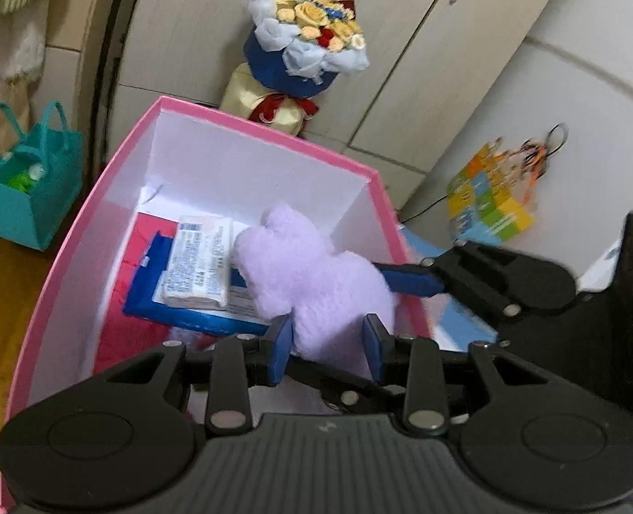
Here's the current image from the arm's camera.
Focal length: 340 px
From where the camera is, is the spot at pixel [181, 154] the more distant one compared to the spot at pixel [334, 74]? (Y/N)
N
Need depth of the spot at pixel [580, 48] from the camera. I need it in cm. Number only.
60.2
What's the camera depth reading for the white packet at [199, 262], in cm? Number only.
21.2
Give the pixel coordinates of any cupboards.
[411, 31]
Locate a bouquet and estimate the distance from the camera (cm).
[308, 35], 49.3 cm
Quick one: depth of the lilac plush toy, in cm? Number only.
16.5
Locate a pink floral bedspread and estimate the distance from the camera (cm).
not visible
